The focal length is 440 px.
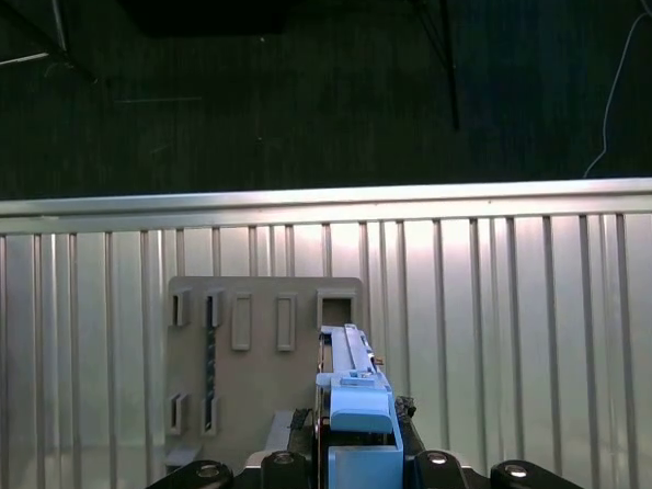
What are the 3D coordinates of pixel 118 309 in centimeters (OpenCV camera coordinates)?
(-22.4, 7.0, 46.5)

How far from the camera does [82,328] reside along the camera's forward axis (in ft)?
1.523

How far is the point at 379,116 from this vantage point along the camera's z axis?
128.5 cm

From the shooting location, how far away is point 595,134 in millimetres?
1305

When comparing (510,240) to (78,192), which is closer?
(510,240)

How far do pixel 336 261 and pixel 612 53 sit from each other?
4.426 ft

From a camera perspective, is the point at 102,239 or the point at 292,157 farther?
the point at 292,157

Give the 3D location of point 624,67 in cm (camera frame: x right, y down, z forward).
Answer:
(90.7, -53.9, 131.7)

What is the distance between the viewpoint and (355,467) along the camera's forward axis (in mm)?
119

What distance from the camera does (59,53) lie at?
3.699 ft

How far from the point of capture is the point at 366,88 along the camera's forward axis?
4.225 feet

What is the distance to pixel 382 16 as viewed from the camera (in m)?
1.299

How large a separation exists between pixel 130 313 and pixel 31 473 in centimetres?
20.3

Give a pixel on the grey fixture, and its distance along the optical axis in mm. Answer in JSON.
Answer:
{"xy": [264, 345], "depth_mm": 456}

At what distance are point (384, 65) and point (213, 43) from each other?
0.514m

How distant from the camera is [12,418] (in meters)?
0.462

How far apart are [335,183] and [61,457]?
0.966 meters
